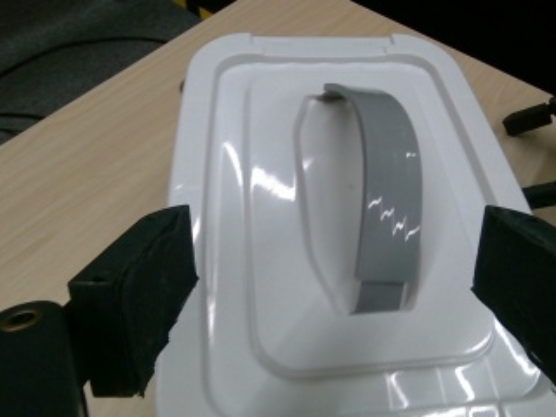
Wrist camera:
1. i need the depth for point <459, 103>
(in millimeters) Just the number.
222
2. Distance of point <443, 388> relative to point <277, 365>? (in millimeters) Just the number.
70
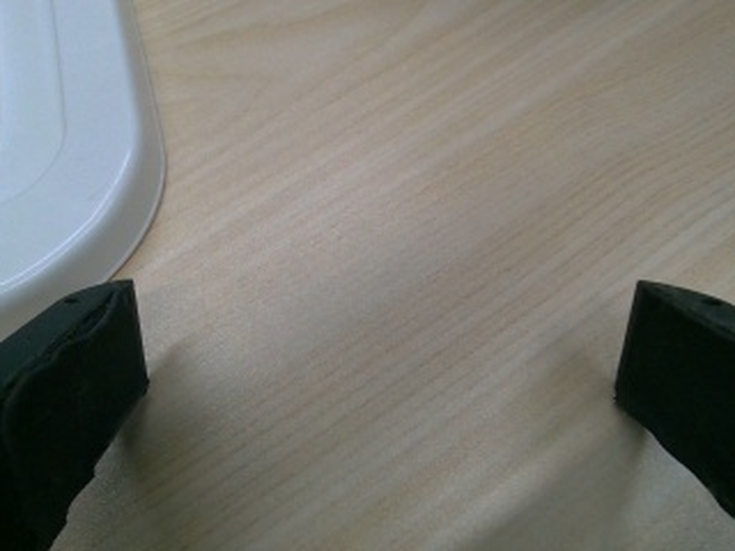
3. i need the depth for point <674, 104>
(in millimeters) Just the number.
136
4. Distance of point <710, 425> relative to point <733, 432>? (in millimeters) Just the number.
3
